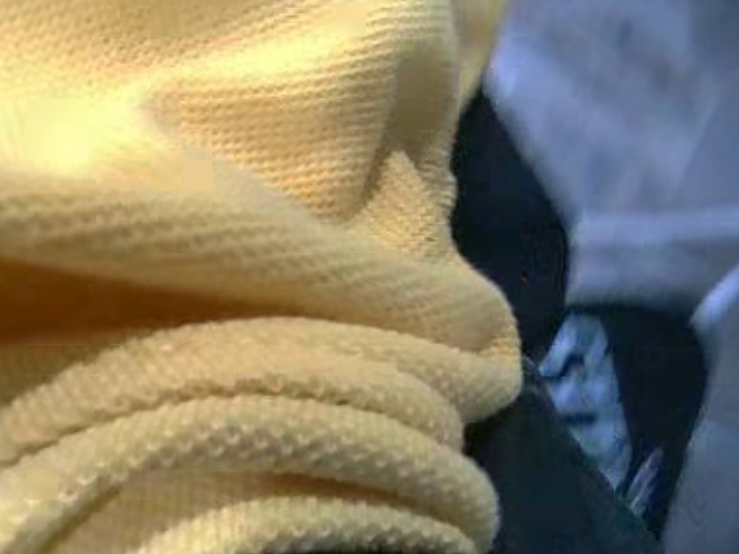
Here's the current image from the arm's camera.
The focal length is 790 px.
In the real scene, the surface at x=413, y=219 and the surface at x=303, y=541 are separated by 3.2 cm, point to point.
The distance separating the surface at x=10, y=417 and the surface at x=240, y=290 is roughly 1.9 cm.
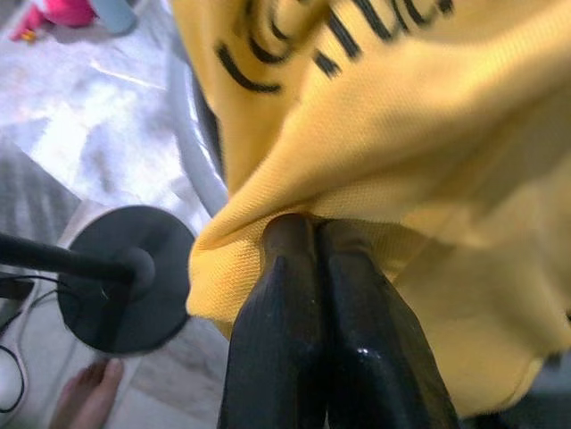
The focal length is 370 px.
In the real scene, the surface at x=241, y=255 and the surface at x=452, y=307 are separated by 6.6 cm, point to point.
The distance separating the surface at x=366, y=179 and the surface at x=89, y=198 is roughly 84.7 cm.
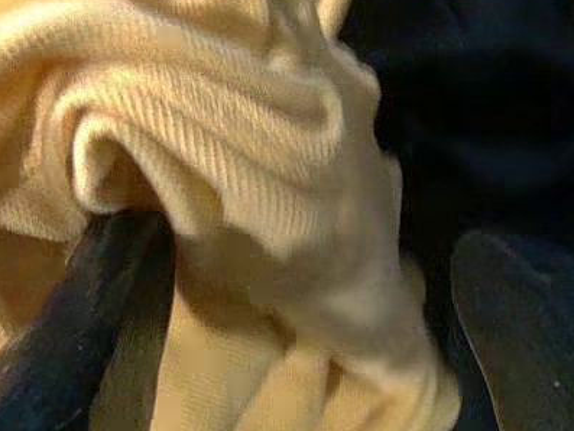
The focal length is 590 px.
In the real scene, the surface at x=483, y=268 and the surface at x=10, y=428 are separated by 7.0 cm, point to point.
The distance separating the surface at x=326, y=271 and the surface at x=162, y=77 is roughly 4.9 cm.
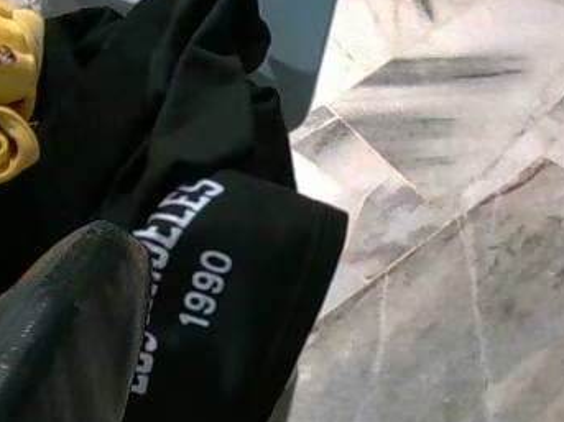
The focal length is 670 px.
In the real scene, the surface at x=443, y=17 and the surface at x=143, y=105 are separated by 118.9 cm, point to point.
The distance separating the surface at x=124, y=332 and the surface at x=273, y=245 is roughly 24.5 cm.
